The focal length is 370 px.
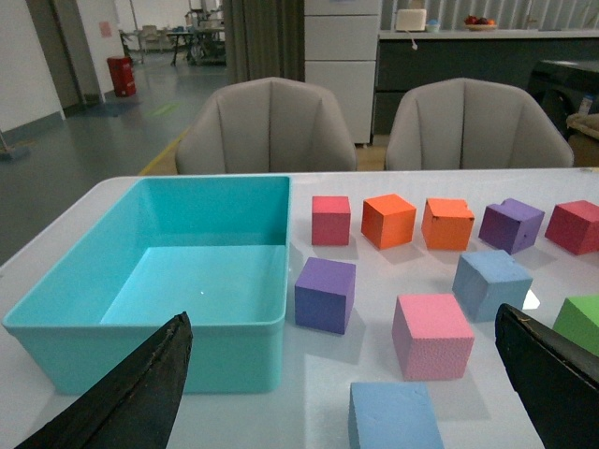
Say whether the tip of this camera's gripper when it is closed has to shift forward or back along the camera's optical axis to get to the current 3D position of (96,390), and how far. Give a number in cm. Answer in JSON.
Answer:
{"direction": "back", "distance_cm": 3.1}

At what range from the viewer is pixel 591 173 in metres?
0.846

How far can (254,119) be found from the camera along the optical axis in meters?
1.050

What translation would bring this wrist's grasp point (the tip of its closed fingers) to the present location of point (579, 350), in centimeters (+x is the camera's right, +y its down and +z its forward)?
(5.1, 0.4, -2.3)

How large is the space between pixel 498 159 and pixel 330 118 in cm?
47.9

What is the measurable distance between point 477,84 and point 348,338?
923 millimetres

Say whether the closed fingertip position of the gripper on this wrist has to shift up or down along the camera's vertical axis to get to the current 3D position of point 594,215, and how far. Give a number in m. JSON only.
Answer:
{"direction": "up", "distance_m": 0.042}

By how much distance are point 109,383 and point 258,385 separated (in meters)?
0.305

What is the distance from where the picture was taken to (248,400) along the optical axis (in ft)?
1.177

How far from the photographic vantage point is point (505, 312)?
9.6 centimetres

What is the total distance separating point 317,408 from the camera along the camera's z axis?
35.1 centimetres

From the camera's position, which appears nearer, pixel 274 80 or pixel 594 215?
pixel 594 215

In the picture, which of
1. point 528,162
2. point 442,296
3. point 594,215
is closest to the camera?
point 442,296

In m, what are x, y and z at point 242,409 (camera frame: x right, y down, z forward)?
(-0.053, 0.169, 0.351)

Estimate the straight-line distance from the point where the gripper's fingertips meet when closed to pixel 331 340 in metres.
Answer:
0.341

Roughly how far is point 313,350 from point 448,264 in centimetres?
25.9

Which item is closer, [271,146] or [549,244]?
[549,244]

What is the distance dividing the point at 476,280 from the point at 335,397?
212 millimetres

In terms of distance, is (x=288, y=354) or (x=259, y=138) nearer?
(x=288, y=354)

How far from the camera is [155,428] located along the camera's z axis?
80 millimetres

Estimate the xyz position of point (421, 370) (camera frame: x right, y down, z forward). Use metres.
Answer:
(0.121, 0.139, 0.366)

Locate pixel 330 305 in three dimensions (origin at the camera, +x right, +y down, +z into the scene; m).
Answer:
(0.035, 0.082, 0.407)

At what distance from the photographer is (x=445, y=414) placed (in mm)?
342

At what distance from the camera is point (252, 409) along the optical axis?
0.351m

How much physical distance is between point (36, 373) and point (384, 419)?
0.359m

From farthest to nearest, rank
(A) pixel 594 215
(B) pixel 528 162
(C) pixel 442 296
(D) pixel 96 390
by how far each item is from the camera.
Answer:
(B) pixel 528 162, (A) pixel 594 215, (C) pixel 442 296, (D) pixel 96 390

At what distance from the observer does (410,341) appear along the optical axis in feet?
1.145
